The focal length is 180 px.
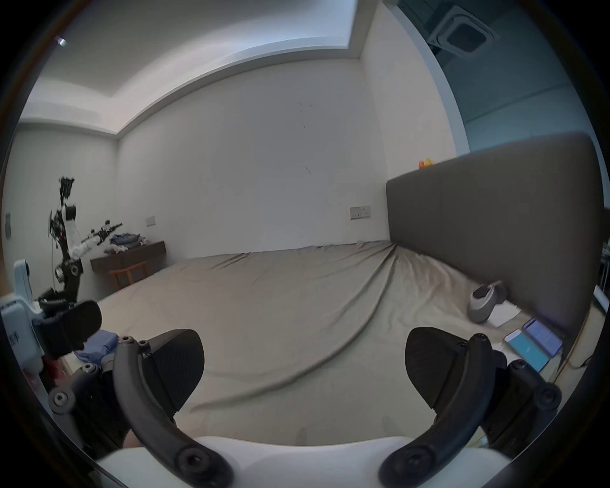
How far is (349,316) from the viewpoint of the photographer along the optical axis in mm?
503

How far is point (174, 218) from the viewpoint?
1.515 meters

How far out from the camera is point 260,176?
141.8 centimetres

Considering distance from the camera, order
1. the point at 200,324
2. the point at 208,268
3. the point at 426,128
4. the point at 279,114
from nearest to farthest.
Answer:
1. the point at 200,324
2. the point at 426,128
3. the point at 208,268
4. the point at 279,114

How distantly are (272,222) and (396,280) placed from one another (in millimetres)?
1094

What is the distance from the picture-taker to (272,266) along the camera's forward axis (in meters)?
1.093

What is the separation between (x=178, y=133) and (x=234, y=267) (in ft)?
5.118

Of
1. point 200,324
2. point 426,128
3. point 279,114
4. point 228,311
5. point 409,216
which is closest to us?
point 200,324

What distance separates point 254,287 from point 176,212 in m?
1.371

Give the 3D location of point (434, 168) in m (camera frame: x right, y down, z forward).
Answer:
(0.628, -0.368, 0.675)

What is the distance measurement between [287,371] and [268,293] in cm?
42.8

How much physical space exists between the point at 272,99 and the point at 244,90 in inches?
13.23

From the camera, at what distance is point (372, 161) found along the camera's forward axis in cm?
134.7

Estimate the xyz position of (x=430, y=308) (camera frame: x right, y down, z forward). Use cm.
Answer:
(38.4, 19.8, 44.3)

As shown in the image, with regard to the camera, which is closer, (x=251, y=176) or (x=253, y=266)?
(x=253, y=266)

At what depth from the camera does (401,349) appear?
32.9cm

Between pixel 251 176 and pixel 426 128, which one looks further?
pixel 251 176

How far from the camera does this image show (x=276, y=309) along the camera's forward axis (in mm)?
598

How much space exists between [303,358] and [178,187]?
1.853 metres

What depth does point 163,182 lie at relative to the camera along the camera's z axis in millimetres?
1441

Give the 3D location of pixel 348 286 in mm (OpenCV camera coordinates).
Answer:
(176, 171, 709)

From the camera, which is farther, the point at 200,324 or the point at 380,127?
the point at 380,127

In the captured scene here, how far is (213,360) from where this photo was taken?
0.356 m
